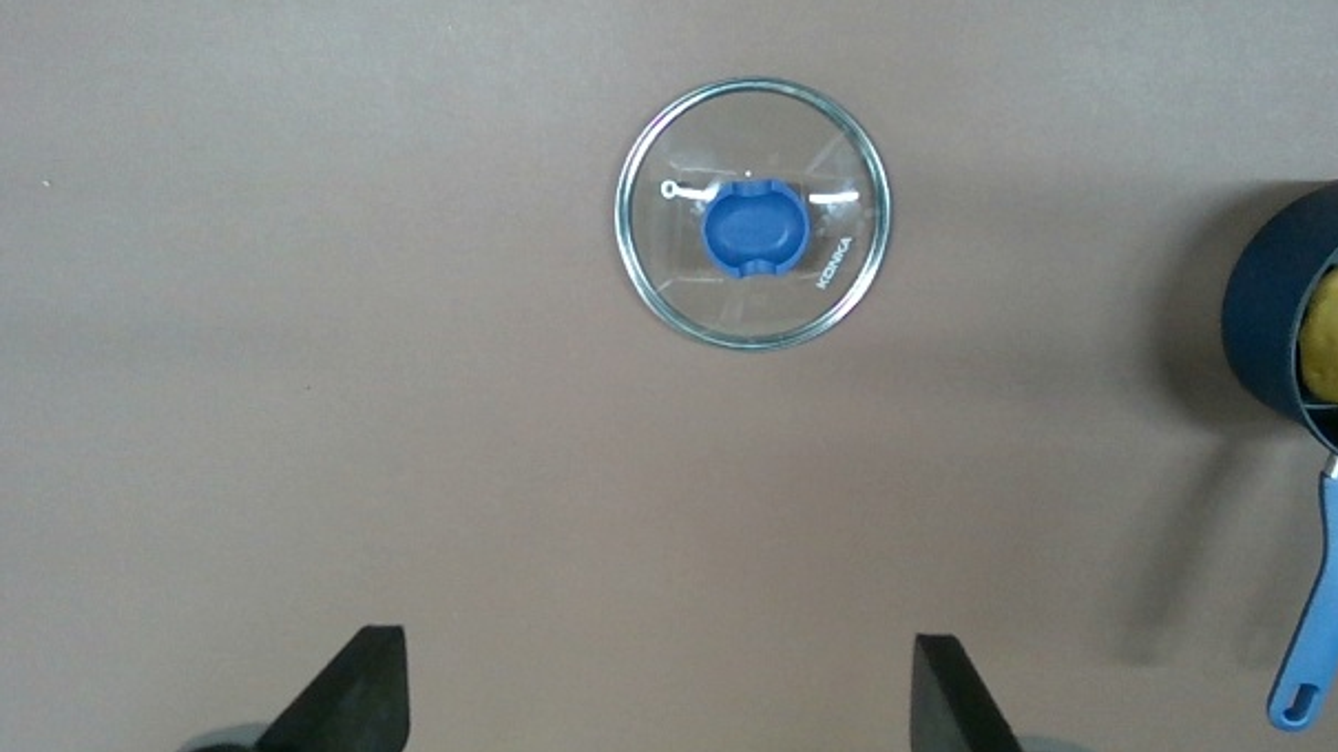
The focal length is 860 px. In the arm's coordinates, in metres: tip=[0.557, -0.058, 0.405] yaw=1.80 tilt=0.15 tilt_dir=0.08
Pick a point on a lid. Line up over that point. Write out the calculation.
Lid: at (755, 193)
Where the gripper would land: (712, 304)
Gap right in the picture ≈ 0.027 m
Gap up in the picture ≈ 0.074 m
Picture right, in the arm's axes = (cos(yaw), sin(yaw)) = (cos(1.80), sin(1.80)) = (-0.227, 0.974)
Picture up, in the arm's axes = (-sin(yaw), cos(yaw)) = (-0.974, -0.227)
Move = gap right × picture right + gap up × picture up = 0.027 × (-0.227, 0.974) + 0.074 × (-0.974, -0.227) = (-0.078, 0.009) m
Target = tip + move = (0.557, -0.058) + (-0.078, 0.009) = (0.479, -0.049) m
Length of the move = √((-0.078)² + 0.009²) = 0.079 m
Lined up before the move (within 0.02 m)? 0.079 ≥ 0.02, so no
